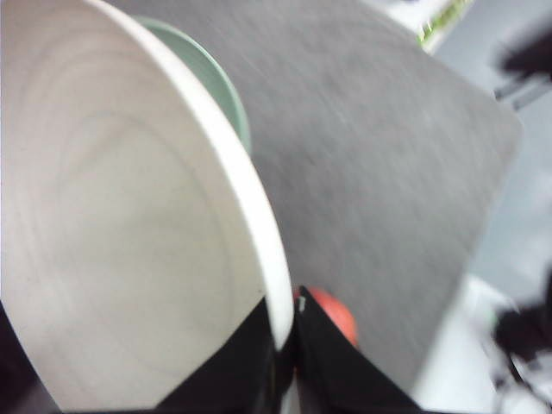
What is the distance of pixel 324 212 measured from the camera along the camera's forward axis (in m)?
0.488

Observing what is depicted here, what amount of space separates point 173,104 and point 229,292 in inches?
2.60

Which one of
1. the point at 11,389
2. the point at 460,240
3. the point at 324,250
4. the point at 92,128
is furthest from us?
the point at 460,240

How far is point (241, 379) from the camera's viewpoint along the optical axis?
0.076 meters

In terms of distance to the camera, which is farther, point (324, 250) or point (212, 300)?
point (324, 250)

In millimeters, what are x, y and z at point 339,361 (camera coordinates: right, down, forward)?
(11, 33, 83)

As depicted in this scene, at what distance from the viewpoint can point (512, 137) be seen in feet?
2.198

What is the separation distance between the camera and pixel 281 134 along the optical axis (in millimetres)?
532

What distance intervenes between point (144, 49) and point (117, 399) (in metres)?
0.157

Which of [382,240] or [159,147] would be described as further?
[382,240]

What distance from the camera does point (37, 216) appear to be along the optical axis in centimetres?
19.6

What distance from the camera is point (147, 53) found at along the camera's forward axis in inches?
4.78

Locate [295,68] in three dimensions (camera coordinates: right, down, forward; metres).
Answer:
(0.013, -0.213, 0.606)

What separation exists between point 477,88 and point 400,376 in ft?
1.789

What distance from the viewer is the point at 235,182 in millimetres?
96

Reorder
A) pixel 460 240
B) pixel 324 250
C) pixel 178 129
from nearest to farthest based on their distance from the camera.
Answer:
1. pixel 178 129
2. pixel 324 250
3. pixel 460 240

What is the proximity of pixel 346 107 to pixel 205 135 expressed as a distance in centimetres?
52.5

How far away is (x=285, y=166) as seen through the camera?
1.662 ft

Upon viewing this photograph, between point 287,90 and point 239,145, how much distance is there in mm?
501

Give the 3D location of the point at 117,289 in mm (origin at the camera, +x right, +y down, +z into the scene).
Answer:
(-77, 38, 179)

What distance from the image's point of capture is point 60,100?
15.9 centimetres

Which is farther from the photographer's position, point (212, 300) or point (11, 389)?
point (11, 389)

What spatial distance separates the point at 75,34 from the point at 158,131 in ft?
0.148
